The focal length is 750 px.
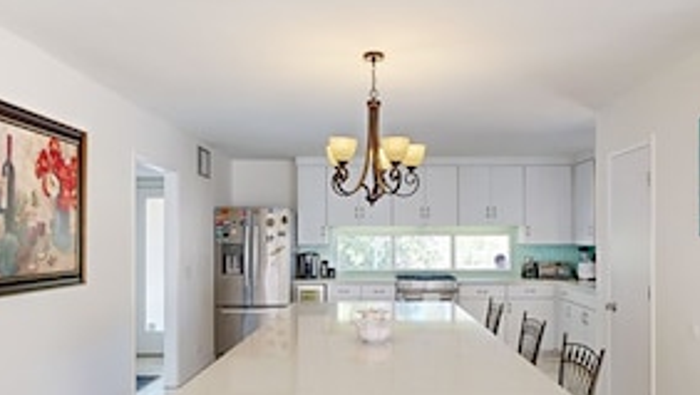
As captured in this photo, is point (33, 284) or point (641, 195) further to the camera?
point (641, 195)

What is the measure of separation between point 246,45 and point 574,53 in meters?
1.64

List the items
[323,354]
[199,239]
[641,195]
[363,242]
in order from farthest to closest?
[363,242], [199,239], [641,195], [323,354]

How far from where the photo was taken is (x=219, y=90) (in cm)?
482

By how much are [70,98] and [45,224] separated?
801 millimetres

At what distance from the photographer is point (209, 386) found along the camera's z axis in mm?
2192

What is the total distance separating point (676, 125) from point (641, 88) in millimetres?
542

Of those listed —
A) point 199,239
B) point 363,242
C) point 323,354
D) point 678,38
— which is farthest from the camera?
point 363,242

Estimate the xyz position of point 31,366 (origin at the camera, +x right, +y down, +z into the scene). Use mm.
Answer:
(-1589, 849, 3716)

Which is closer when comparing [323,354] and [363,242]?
[323,354]

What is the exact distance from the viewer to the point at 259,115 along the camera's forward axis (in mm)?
5648

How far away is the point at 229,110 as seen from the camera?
5.48 meters

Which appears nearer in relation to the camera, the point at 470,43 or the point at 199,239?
the point at 470,43

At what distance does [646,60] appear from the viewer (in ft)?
13.3

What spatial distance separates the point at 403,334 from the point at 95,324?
2.07 meters

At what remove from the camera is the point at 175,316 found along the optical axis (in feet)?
21.3

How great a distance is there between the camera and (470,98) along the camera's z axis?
16.3 ft

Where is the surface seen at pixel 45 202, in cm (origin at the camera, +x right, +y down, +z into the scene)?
(-153, 4, 386)

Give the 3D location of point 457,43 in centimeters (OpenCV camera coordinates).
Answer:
(52, -72, 370)

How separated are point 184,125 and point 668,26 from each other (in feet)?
12.8

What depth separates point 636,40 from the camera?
367 cm

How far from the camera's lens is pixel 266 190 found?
8216 millimetres

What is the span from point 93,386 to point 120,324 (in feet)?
1.83
